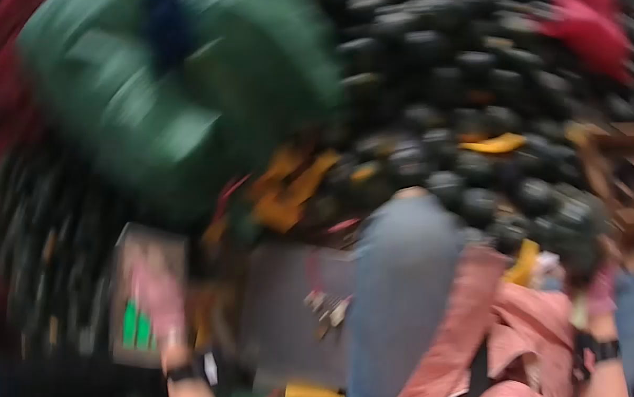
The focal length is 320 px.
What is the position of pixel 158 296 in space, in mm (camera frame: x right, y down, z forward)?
(-226, 127, 400)

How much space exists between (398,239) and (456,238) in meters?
0.07

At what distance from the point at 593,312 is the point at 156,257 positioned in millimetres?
607

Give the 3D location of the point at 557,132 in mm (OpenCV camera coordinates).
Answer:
(587, -191, 636)

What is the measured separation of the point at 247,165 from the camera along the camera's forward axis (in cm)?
64.1

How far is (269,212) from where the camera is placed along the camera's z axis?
76.5 cm

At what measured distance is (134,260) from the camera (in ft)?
1.38

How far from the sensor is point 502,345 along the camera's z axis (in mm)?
357

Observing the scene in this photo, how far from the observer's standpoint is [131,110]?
500 millimetres

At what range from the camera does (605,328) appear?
270 millimetres

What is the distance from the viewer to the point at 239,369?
723 mm

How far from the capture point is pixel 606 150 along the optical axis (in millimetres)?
539

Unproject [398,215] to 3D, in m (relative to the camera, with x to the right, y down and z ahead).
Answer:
(0.090, 0.019, 0.352)

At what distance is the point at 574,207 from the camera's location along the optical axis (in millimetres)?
300
